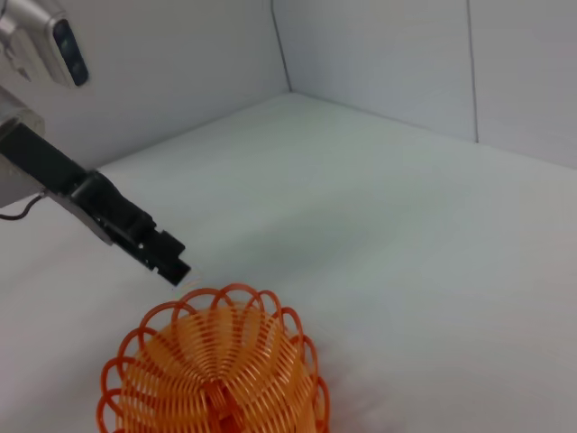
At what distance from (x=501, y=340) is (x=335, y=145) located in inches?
14.42

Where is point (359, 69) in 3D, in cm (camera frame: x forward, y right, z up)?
(68.9, 8.2, 18.7)

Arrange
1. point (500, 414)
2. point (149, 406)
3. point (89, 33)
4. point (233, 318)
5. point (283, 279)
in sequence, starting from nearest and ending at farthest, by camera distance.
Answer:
point (500, 414)
point (149, 406)
point (233, 318)
point (283, 279)
point (89, 33)

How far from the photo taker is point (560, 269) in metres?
0.379

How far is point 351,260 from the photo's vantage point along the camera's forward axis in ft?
1.465

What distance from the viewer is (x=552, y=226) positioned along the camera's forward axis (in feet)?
1.381

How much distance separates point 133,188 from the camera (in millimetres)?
689

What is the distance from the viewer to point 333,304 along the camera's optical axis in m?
0.404

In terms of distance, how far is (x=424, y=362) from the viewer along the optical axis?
1.105 ft

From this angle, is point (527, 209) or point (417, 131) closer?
point (527, 209)

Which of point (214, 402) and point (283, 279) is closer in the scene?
point (214, 402)

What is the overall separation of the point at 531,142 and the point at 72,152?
1.932 feet

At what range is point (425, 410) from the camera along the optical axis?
1.005 feet

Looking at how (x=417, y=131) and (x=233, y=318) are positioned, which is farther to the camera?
(x=417, y=131)

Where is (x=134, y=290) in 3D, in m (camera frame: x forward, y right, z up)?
(0.486, -0.141, -0.065)

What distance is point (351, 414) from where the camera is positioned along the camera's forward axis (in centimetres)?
31.7

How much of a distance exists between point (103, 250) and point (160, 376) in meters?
0.249

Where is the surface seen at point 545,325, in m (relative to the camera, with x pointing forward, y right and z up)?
(0.338, 0.154, -0.066)

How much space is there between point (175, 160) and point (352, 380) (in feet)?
1.596

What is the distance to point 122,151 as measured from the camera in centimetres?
79.6

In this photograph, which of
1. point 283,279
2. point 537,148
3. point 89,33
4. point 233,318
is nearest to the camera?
point 233,318

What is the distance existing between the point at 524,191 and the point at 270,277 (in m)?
0.229

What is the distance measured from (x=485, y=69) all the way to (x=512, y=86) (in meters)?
0.032
